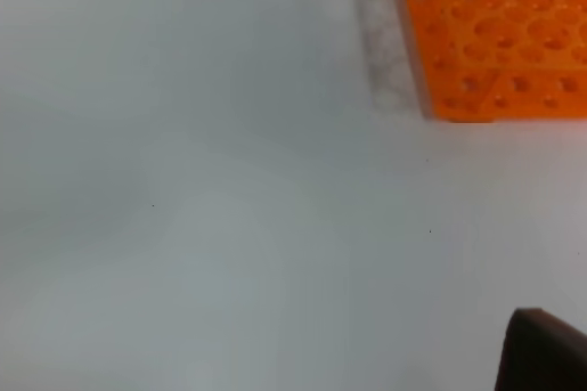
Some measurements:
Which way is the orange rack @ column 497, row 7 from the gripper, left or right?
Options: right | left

right

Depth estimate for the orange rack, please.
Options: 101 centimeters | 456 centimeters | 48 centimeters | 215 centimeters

48 centimeters

